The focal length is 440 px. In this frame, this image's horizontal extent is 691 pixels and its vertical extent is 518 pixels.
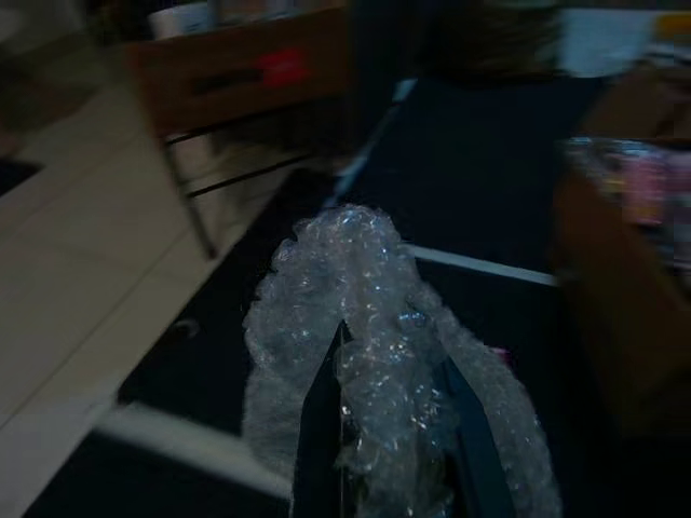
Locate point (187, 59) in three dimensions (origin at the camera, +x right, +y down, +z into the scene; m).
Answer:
(-0.308, -0.377, 0.850)

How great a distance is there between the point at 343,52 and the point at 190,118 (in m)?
0.354

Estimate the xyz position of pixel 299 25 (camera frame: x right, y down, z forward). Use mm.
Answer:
(-95, -458, 878)

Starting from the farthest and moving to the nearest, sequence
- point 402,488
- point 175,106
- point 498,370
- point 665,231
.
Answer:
1. point 175,106
2. point 665,231
3. point 498,370
4. point 402,488

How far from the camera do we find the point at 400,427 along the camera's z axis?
0.067 meters

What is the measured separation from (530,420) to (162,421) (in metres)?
0.869

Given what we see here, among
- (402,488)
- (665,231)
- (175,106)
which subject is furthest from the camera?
(175,106)

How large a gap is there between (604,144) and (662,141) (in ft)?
0.422

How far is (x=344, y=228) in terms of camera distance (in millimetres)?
113

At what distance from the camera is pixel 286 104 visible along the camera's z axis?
96.9 cm

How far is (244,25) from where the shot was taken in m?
0.847

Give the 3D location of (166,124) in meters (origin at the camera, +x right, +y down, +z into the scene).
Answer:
(-0.369, -0.267, 0.902)

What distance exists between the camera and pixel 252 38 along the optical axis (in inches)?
33.90

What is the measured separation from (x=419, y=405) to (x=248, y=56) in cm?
93.5

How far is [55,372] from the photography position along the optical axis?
0.956 metres

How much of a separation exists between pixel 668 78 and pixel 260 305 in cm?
135.5

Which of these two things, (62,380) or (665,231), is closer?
(665,231)

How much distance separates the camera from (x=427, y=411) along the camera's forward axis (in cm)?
6.9

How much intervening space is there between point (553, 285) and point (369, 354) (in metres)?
1.055

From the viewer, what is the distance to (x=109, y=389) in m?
0.918

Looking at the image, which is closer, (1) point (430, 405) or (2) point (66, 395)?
(1) point (430, 405)

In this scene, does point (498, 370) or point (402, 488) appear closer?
point (402, 488)

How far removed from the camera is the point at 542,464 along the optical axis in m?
0.108
